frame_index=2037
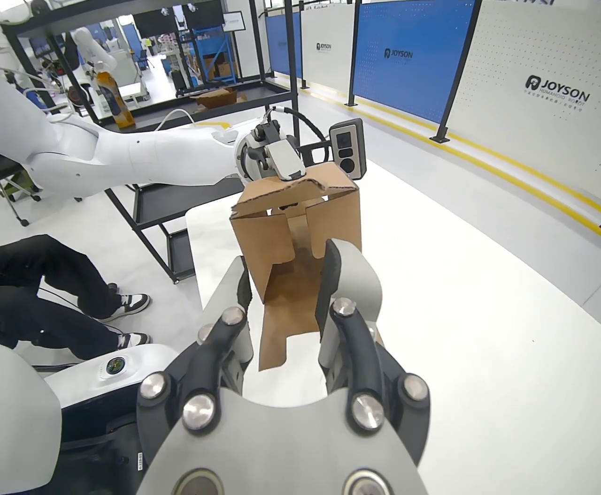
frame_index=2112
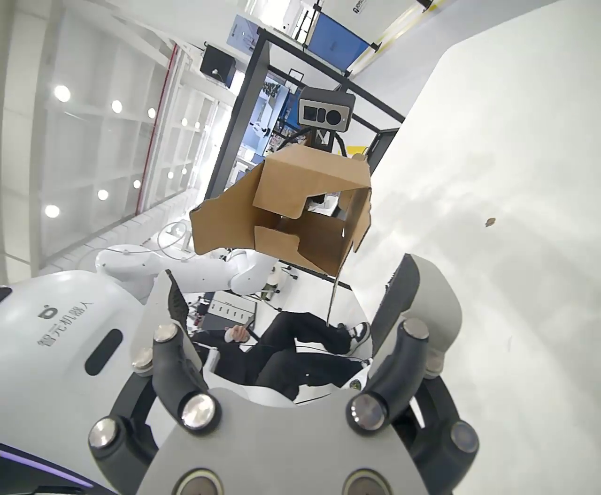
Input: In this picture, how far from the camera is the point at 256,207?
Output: 182 mm.
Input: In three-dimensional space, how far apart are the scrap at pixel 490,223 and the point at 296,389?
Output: 845 mm.
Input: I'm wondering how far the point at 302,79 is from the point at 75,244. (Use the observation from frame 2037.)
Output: 3948 mm.
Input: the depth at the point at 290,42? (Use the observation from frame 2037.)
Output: 763 mm.
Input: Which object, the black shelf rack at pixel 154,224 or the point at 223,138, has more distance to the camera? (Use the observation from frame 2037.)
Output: The black shelf rack at pixel 154,224.
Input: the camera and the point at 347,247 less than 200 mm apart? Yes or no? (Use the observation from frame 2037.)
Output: Yes.
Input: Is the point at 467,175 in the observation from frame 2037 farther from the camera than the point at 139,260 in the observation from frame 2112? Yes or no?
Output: Yes.
